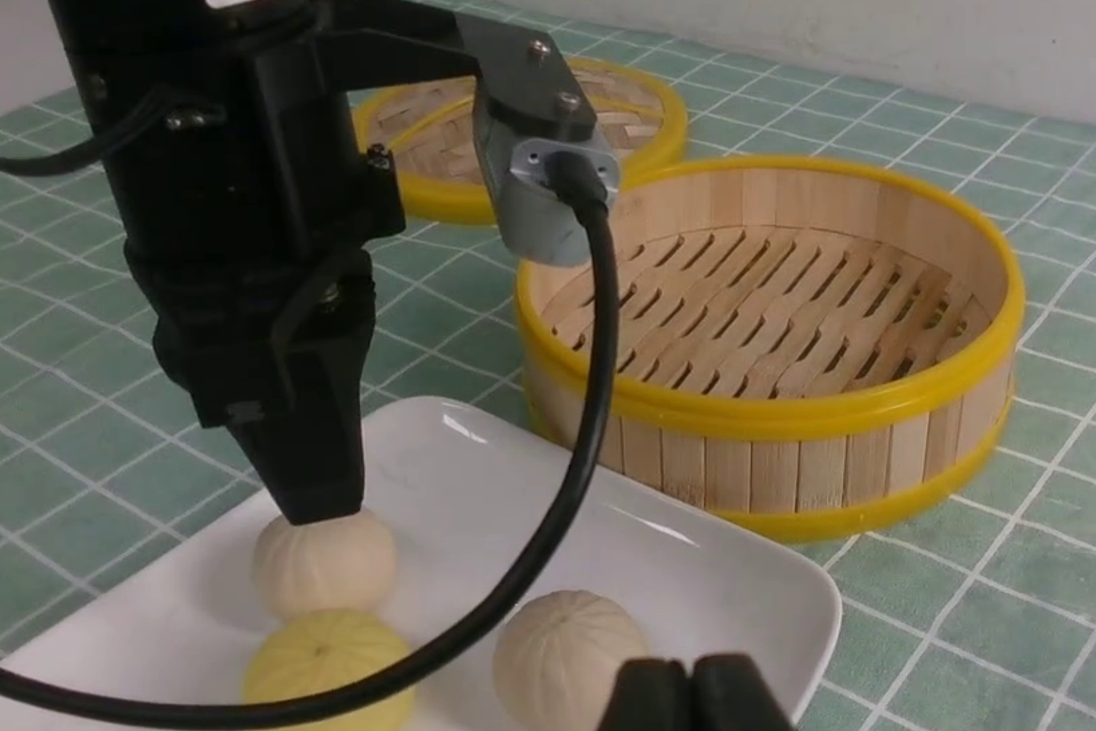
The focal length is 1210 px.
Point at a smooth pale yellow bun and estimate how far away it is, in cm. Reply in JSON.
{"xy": [573, 636], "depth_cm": 39.5}
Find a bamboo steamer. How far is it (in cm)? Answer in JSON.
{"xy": [816, 279], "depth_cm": 61.6}
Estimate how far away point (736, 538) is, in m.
0.465
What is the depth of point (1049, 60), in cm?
80.3
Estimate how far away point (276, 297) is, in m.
0.292
